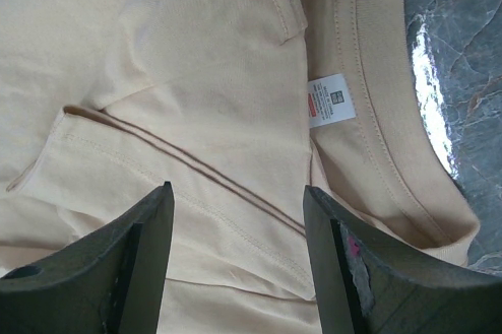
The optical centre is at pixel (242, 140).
Question: Could you estimate how far the white label is from the gripper's fingertips in each direction? Please give signed x, y, z in cm, where the axes are x right, y up, z forward.
Answer: (4.6, 4.2, 5.4)

